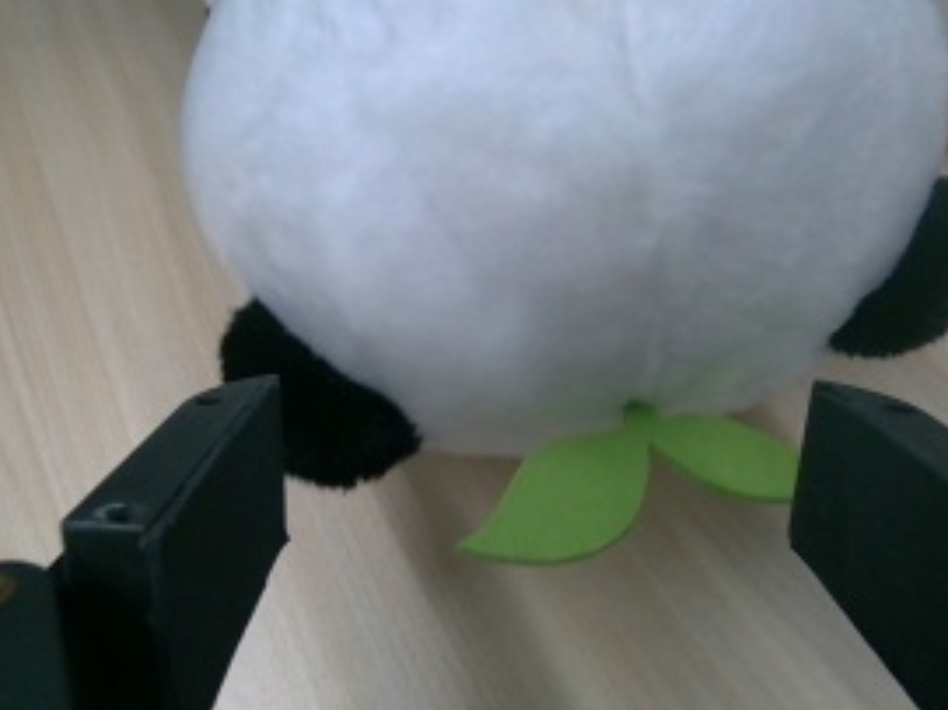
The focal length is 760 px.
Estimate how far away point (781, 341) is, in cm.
12.8
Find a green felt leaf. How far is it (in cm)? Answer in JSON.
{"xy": [575, 491], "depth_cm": 12.9}
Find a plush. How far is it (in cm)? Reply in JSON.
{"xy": [571, 190], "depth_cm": 10.6}
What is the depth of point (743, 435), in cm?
13.5
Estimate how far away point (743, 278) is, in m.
0.116
